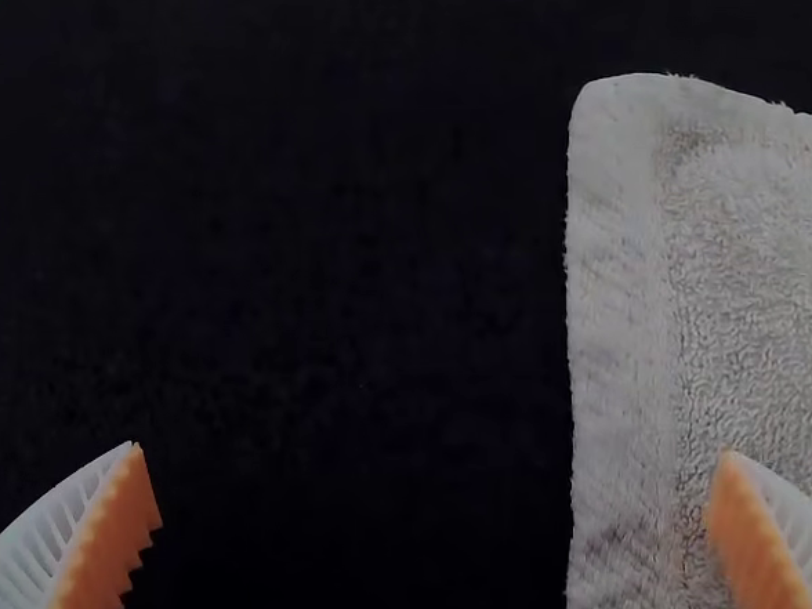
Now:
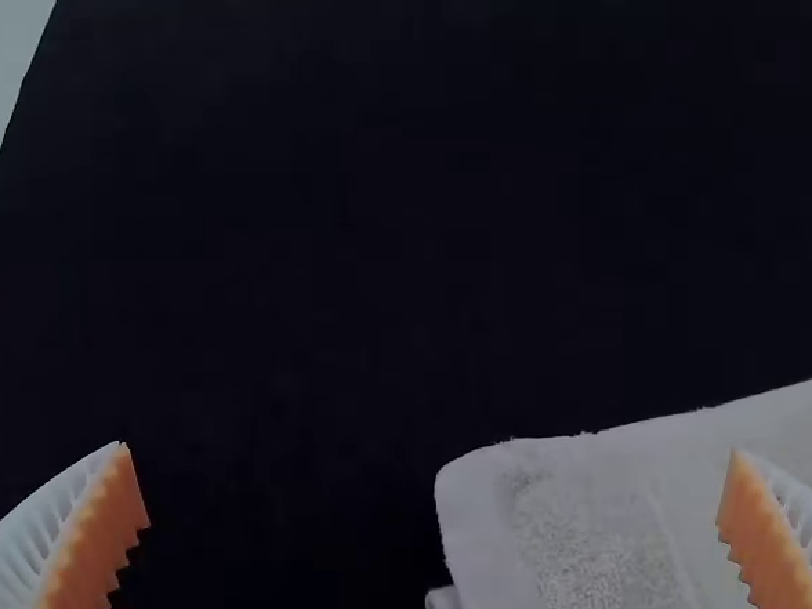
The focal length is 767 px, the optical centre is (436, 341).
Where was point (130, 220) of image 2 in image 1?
[70, 233]
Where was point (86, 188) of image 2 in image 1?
[23, 157]
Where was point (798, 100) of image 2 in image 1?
out of view
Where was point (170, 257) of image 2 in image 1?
[118, 333]
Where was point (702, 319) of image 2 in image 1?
out of view
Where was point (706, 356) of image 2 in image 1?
out of view
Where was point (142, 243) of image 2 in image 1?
[78, 290]
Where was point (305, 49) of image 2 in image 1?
out of view
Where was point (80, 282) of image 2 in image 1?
out of view
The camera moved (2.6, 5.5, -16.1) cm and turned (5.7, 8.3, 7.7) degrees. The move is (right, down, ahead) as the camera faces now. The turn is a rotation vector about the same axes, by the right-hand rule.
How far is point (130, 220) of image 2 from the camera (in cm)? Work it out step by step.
Same point in image 1: (70, 233)
Lens distortion: too large to triangulate
Depth: about 30.2 cm
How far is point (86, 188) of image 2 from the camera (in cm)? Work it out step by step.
Same point in image 1: (23, 157)
Lens distortion: too large to triangulate
Depth: about 31.5 cm
